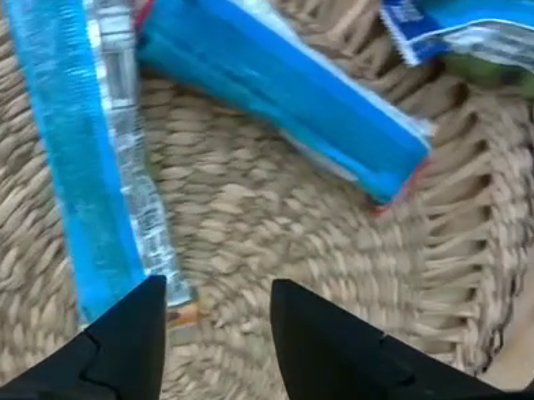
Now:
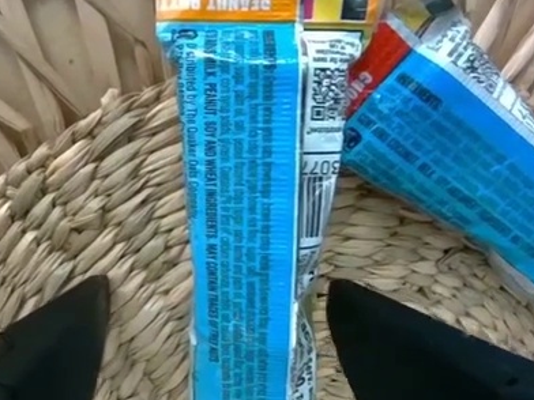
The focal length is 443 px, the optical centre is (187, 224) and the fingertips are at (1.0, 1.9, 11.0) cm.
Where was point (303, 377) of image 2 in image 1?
[151, 223]
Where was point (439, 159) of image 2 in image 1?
[210, 49]
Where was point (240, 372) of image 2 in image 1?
[94, 219]
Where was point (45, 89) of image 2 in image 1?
out of view
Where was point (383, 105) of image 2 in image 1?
[161, 10]
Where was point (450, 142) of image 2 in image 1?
[216, 34]
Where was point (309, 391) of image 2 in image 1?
[160, 234]
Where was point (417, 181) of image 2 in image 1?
[199, 68]
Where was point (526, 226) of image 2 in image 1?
[291, 99]
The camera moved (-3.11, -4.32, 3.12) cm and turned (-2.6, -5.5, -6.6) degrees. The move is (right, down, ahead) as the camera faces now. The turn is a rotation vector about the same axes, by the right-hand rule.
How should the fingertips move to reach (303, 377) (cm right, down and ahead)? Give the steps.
Same point in image 1: (151, 223)
Lens distortion: small
Corrected for the turn = (151, 223) rotated by (2.6, 5.5, 6.6) degrees = (195, 201)
Shift in y = 201 - 377 = -176 px
Pixels from centre = 201 - 224 = -23 px
Depth = (focal length × move down - pixels from centre × move ahead) / shift = (443 × (-4.32) - (-23) × 3.12) / (-176) = (-1913.76 - (-71.76)) / (-176) = -1842 / (-176) = 10.5 cm
Right of the camera = (x - centre x) × depth / focal length = (303 - 187) × 10.5 / 443 = 2.7 cm
Down from the camera = (y - centre y) × depth / focal length = (377 - 224) × 10.5 / 443 = 3.6 cm
Offset = (right, down, depth) - fingertips = (2.7, 3.6, 10.5) - (1.0, 1.9, 11.0) = (1.7, 1.7, -0.5) cm
Between the fingers? maybe
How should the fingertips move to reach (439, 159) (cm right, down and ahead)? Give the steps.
Same point in image 1: (210, 49)
Lens distortion: small
Corrected for the turn = (210, 49) rotated by (2.6, 5.5, 6.6) degrees = (276, 30)
Shift in x = 276 - 439 = -163 px
Pixels from centre = 276 - 187 = 89 px
Depth = (focal length × move right - pixels from centre × move ahead) / shift = (443 × (-3.11) - 89 × 3.12) / (-163) = (-1377.73 - 277.68) / (-163) = -1655.41 / (-163) = 10.2 cm
Right of the camera = (x - centre x) × depth / focal length = (439 - 187) × 10.2 / 443 = 5.8 cm
Down from the camera = (y - centre y) × depth / focal length = (159 - 224) × 10.2 / 443 = -1.5 cm
Offset = (right, down, depth) - fingertips = (5.8, -1.5, 10.2) - (1.0, 1.9, 11.0) = (4.8, -3.4, -0.8) cm
Between the fingers? no
